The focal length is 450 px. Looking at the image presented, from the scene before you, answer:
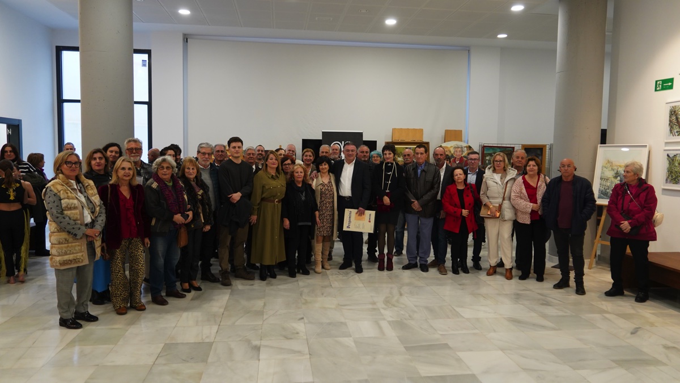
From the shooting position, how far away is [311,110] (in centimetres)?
1110

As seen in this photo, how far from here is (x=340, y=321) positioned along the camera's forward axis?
420cm

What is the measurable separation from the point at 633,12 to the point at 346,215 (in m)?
5.09

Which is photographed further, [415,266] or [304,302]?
[415,266]

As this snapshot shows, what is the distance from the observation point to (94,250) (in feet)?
13.1

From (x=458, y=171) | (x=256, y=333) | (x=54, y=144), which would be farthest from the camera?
(x=54, y=144)

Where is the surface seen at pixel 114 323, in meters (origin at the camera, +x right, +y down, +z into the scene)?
(-2.05, 1.19, 4.05)

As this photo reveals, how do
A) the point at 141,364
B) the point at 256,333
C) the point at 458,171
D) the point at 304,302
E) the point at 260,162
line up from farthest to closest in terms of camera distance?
the point at 260,162 → the point at 458,171 → the point at 304,302 → the point at 256,333 → the point at 141,364

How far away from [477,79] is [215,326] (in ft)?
31.7

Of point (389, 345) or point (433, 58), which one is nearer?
point (389, 345)

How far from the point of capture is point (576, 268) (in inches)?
208

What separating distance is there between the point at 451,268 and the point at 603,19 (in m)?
4.34

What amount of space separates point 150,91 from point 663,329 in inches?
432

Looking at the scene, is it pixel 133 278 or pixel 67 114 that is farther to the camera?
pixel 67 114

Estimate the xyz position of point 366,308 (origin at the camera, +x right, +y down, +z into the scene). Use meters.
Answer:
(0.28, 1.20, 4.58)

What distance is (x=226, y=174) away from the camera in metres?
5.27

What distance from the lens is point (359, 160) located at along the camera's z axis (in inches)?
236

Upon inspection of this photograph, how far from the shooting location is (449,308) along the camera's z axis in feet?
15.2

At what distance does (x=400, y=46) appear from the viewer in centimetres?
1128

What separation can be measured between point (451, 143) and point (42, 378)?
9769 mm

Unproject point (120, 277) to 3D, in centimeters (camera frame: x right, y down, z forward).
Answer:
(-209, 82, 426)

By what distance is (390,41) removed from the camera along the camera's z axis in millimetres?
10938

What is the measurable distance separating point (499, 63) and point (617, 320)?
8.56 m
